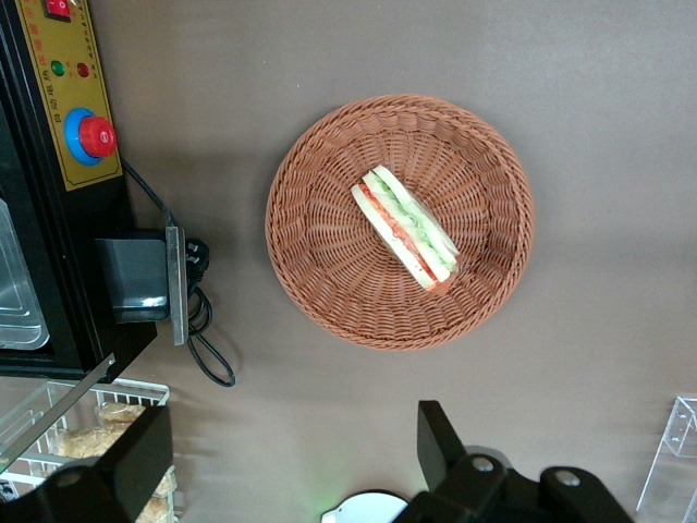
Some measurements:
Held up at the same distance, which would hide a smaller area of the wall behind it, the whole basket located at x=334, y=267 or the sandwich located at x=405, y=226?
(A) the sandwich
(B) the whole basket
(A) the sandwich
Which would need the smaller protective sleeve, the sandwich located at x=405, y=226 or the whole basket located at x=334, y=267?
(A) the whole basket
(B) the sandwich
(B) the sandwich
